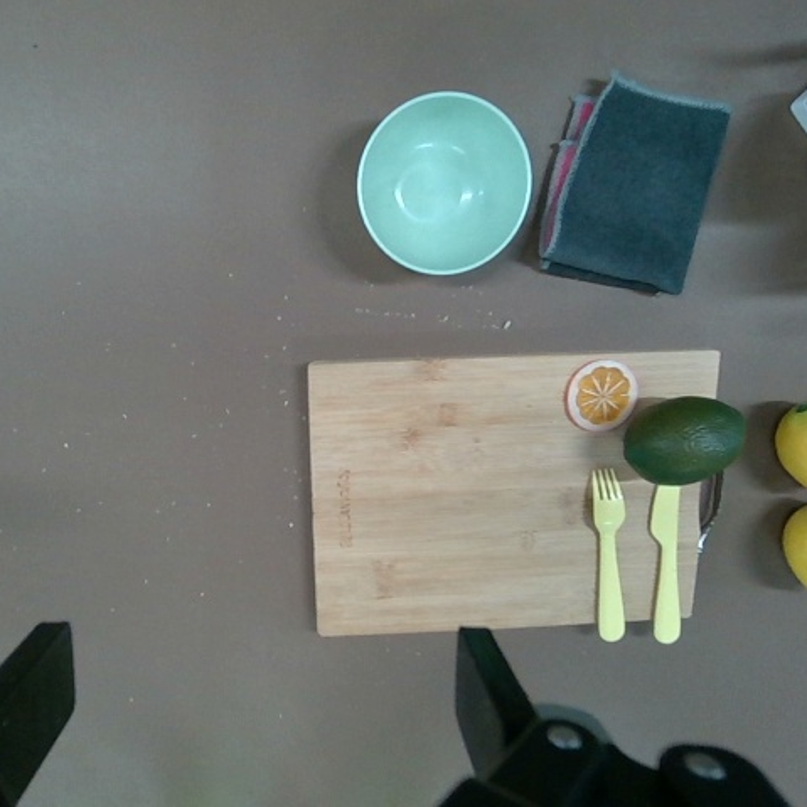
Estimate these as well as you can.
If the end effector travels 20 centimeters straight along where it's pointed, does it stop short of the cutting board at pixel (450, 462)?
Answer: Yep.
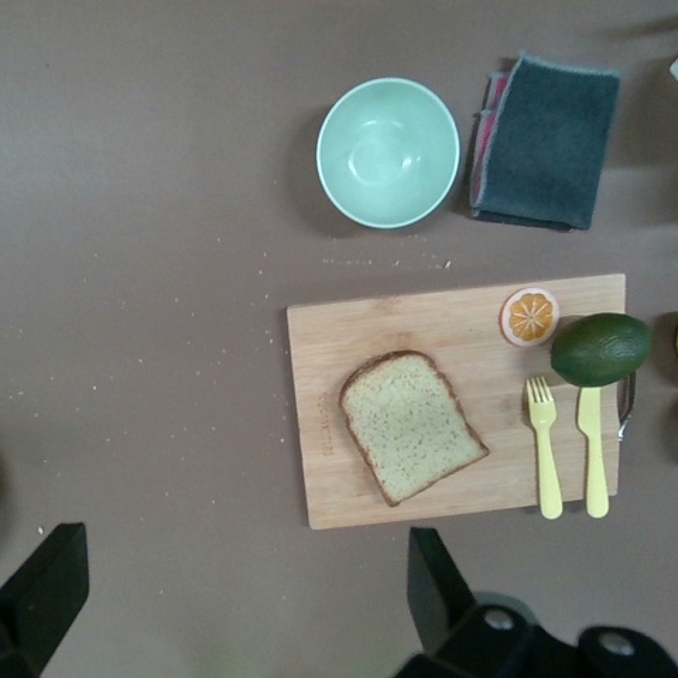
If the end effector travels 63 centimeters straight along where it's pointed, does it stop short of the wooden cutting board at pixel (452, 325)?
Answer: Nope.
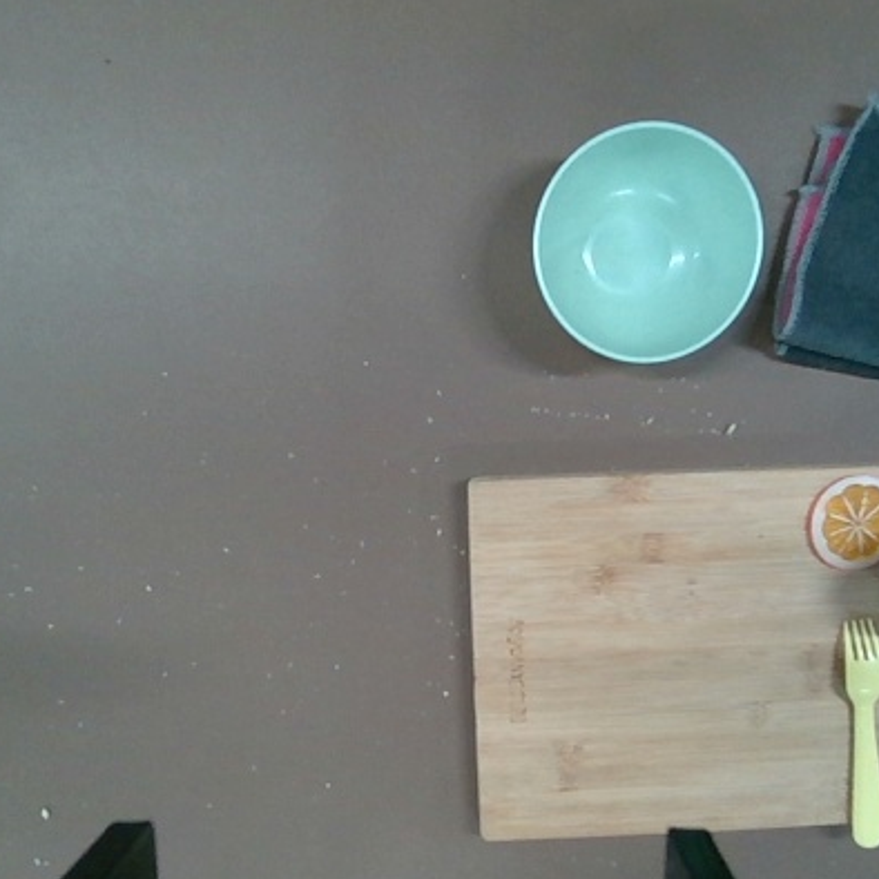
If the end effector travels 26 centimeters straight along where it's pointed, does it stop short of the cutting board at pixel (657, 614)?
Answer: Yep.
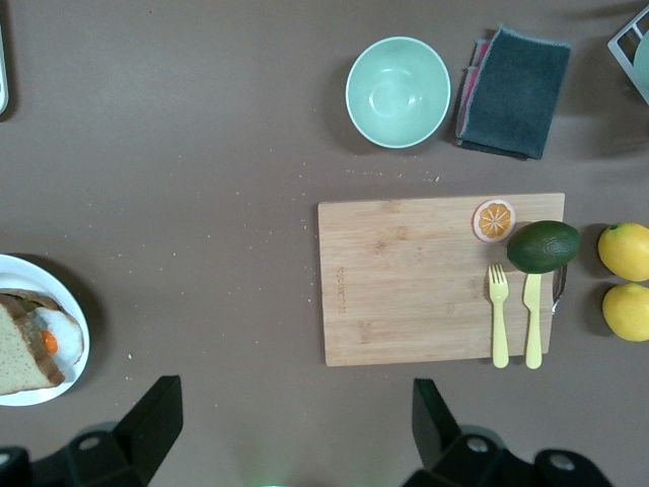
If the end effector travels 20 centimeters straight along where it's pointed, does it stop short of the wooden cutting board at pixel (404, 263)?
Answer: Yep.
